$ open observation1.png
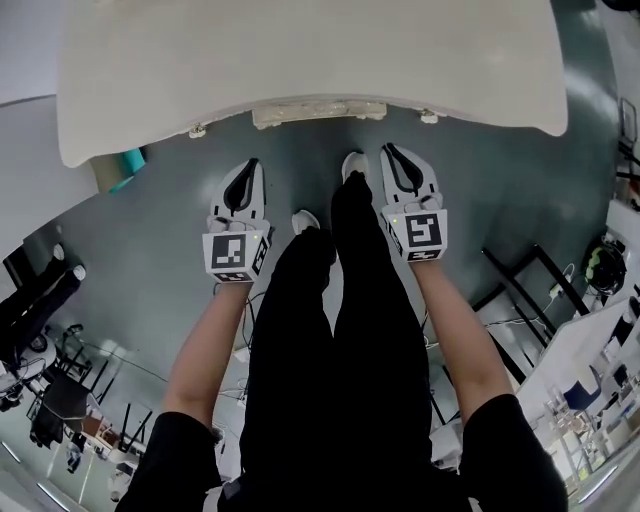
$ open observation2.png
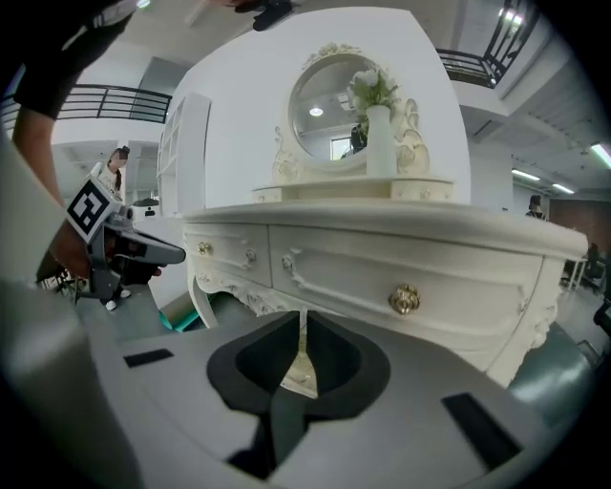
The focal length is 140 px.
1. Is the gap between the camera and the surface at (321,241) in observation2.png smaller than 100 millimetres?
nope
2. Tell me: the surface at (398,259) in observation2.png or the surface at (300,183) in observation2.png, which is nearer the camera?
Between the surface at (398,259) in observation2.png and the surface at (300,183) in observation2.png, the one more in the foreground is the surface at (398,259) in observation2.png.
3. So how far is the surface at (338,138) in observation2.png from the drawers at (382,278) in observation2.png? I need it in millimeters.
The drawers at (382,278) in observation2.png lies at a distance from the surface at (338,138) in observation2.png of about 584 millimetres.
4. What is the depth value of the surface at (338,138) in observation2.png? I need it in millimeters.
The camera sees the surface at (338,138) in observation2.png at a depth of 491 millimetres.
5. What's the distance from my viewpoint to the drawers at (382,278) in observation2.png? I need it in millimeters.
The camera's distance to the drawers at (382,278) in observation2.png comes out to 135 millimetres.
